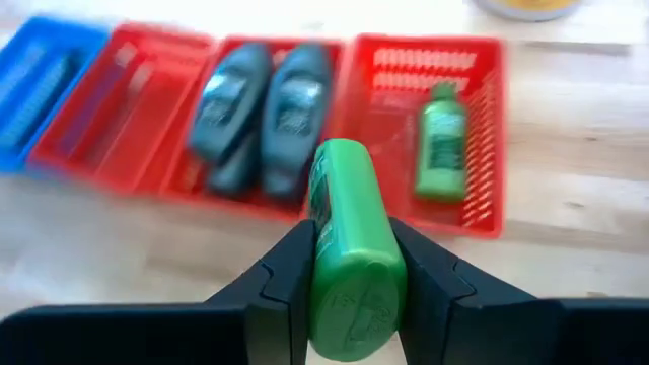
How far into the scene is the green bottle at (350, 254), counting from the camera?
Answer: Roughly 7.6 cm from the viewpoint.
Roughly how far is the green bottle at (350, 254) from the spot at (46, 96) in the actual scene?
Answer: About 39.8 cm.
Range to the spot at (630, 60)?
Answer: I'd estimate 28.8 cm.
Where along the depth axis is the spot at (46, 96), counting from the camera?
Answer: Maybe 33.2 cm.
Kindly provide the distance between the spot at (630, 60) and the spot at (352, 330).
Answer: About 36.2 cm.
